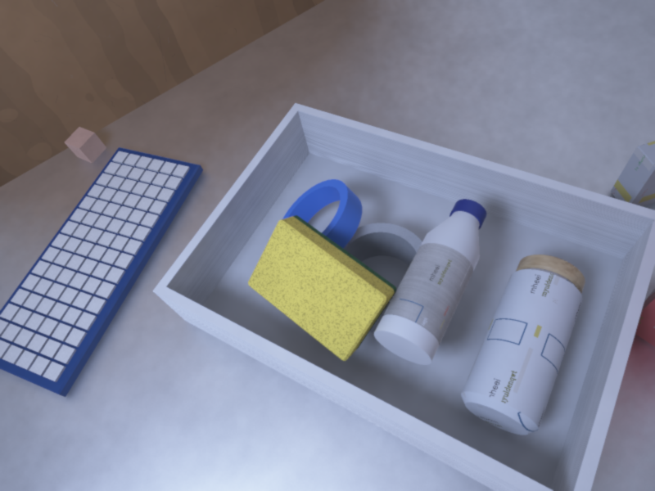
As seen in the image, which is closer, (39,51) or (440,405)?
(440,405)

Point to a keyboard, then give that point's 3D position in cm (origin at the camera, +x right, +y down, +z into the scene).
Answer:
(91, 268), at (-26.8, 2.6, 54.2)

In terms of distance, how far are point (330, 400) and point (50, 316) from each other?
0.321 m

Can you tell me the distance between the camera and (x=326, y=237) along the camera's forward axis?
16.30 inches

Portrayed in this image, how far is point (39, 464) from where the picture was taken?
0.455 metres

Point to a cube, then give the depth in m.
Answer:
[85, 145], 0.633 m

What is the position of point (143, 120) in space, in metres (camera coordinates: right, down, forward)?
(-0.262, -0.178, 0.680)

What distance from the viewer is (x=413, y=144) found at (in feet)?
1.598

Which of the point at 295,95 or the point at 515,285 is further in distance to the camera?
the point at 295,95

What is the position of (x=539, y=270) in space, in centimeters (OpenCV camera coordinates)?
(18.2, 2.2, 41.1)

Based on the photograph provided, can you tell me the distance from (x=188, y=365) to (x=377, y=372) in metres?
0.191

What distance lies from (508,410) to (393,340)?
100 millimetres

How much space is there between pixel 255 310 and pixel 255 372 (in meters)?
0.065

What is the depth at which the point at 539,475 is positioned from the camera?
38.6 centimetres

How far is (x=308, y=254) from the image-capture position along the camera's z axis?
395 millimetres

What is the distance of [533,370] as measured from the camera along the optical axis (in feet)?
1.215

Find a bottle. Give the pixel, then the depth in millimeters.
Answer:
(433, 286), 379 millimeters

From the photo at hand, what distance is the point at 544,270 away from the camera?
16.20 inches

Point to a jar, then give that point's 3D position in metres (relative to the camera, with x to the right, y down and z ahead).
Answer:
(525, 344), at (0.157, 0.079, 0.379)

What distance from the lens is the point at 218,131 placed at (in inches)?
25.45

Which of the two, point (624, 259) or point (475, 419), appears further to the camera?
point (624, 259)
